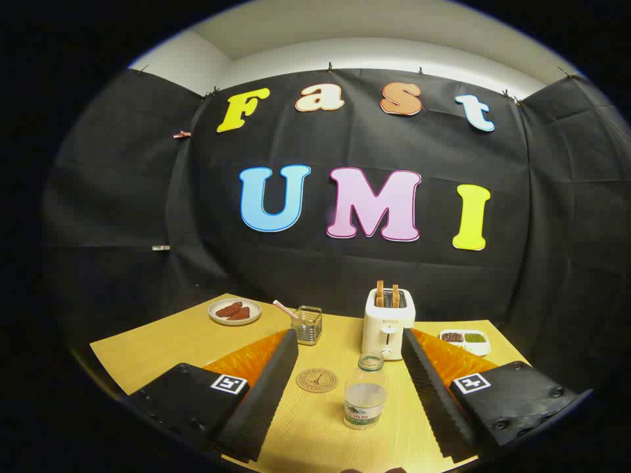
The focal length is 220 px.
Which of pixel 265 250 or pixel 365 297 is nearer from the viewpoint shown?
pixel 365 297

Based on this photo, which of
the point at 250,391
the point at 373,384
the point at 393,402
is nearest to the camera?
the point at 250,391

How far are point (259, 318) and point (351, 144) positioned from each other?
827 mm

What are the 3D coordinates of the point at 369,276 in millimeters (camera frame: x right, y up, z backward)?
(194, -169, -750)

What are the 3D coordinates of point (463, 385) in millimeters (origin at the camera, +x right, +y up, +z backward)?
(55, -68, -49)

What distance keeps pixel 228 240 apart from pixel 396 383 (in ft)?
2.902

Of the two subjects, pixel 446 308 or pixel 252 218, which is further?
pixel 252 218

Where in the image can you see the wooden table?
(175, 347)

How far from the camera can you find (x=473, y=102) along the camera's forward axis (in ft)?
2.120

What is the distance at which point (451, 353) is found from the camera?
0.280ft

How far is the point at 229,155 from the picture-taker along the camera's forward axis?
938 millimetres

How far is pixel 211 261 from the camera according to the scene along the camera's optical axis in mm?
999

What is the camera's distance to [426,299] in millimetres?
699

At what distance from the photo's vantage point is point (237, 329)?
59.4cm

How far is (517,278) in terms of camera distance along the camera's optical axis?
61.0cm

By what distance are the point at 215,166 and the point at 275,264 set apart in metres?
0.646

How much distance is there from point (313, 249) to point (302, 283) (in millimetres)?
161

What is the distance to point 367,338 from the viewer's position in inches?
17.15
